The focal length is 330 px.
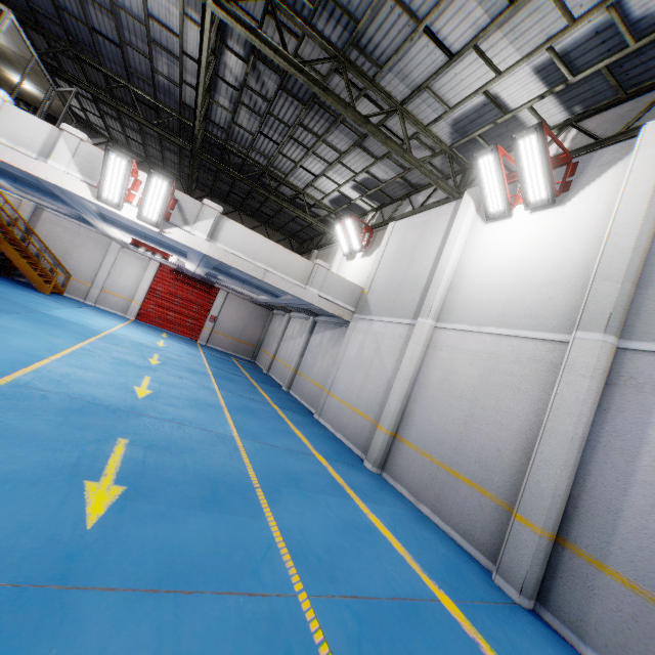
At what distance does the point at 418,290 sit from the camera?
972cm

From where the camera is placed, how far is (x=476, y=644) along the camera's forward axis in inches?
137

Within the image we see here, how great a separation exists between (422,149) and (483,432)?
27.4 feet

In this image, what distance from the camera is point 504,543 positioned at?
5117mm

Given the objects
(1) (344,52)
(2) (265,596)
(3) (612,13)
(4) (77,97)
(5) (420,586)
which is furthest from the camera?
(4) (77,97)

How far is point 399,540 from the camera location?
16.8 feet

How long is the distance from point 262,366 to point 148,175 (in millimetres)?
13904

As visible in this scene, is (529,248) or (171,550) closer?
(171,550)

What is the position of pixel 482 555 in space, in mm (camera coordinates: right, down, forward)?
(2600, 3819, 5492)

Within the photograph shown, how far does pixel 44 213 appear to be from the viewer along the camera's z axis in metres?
17.7

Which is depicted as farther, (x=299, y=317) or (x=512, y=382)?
(x=299, y=317)

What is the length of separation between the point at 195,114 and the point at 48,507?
38.3ft

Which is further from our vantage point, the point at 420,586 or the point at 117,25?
the point at 117,25

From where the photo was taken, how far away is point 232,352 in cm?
2238

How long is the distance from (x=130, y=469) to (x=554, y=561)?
19.5 ft

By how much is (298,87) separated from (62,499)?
427 inches

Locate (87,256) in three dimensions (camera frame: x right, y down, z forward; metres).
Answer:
(-13.64, -4.04, 18.61)

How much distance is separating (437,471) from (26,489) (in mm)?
6531

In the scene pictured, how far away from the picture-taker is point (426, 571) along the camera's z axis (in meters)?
4.54

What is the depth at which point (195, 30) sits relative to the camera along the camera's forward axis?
352 inches

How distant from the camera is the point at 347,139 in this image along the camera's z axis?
10906 millimetres

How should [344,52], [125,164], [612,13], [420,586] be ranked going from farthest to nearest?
1. [125,164]
2. [344,52]
3. [612,13]
4. [420,586]

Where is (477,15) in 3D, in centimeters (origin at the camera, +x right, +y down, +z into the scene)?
(280, -583, 612)
